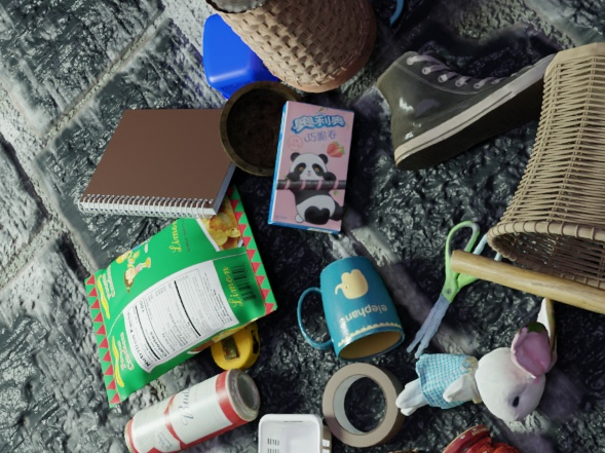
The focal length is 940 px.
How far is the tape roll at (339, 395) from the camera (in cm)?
108.9
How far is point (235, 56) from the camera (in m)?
1.233
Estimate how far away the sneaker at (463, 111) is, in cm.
109.2
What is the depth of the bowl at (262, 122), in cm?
120.5
